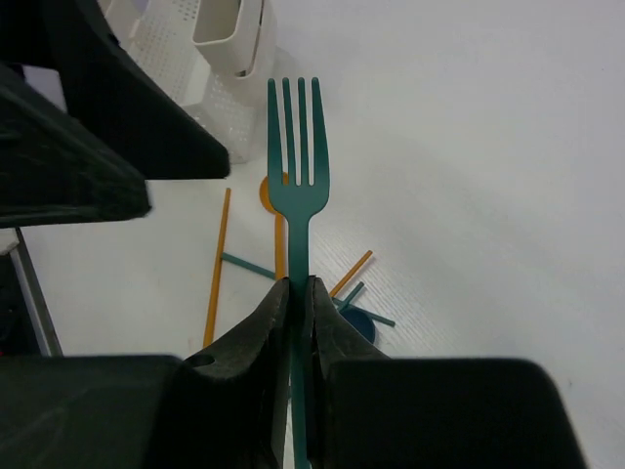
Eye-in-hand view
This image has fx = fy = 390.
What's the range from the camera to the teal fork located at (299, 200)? The depth is 14.2cm.
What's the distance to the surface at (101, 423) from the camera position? Looks like 3.1cm.
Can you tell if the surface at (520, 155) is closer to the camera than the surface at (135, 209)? Nope
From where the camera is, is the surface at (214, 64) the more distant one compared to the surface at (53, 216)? Yep
